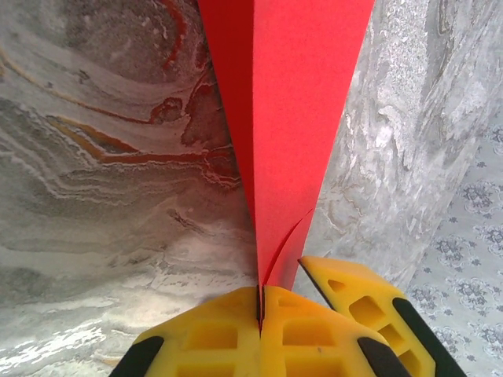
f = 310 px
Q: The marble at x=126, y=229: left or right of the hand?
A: left
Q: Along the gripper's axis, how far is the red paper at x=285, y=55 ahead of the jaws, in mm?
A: 34 millimeters
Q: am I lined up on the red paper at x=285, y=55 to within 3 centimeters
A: nope
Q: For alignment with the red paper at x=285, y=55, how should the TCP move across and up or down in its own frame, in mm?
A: right: 8 millimeters, then up: 68 millimeters
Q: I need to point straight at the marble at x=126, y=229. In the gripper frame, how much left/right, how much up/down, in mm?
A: left: 39 millimeters, then up: 22 millimeters
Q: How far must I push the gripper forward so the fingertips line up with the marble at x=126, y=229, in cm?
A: 0.6 centimeters
